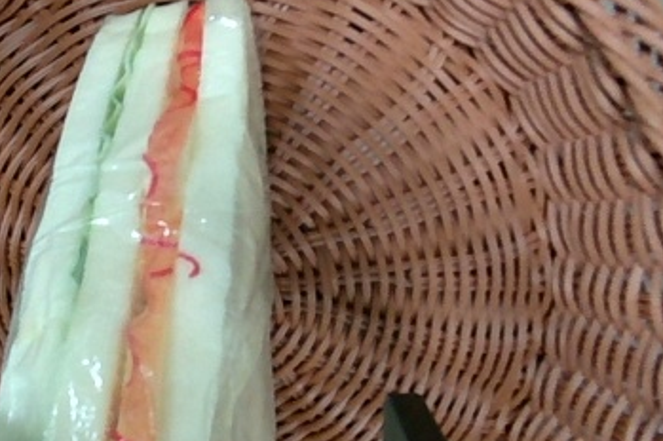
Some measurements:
1. Which vertical edge of the picture, left or right, is furthest from the basket at (x=510, y=139)?
A) left
B) right
A)
2. After spinning the image a full circle, would the sandwich at (x=139, y=329) lie right or left of centre?
A) left
B) right
A)
3. Which side of centre would the sandwich at (x=139, y=329) appear on in a copy of this photo wrongly mirrored left-to-right once, right or left?
A) right
B) left
A)
